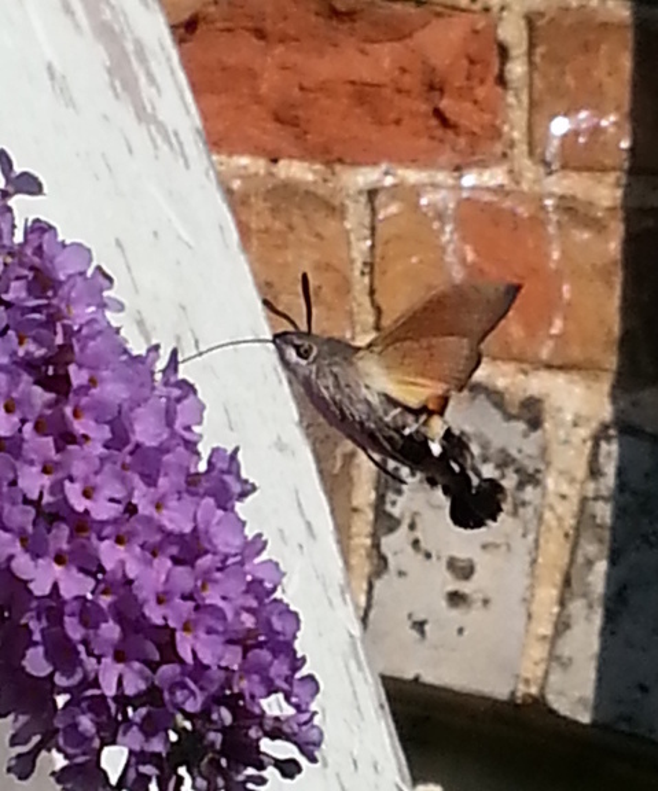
required jaw opening for the hummingbird hawk-moth seen at (405, 386): 4.3 centimetres.
depth at the hummingbird hawk-moth seen at (405, 386): 37.8 centimetres.
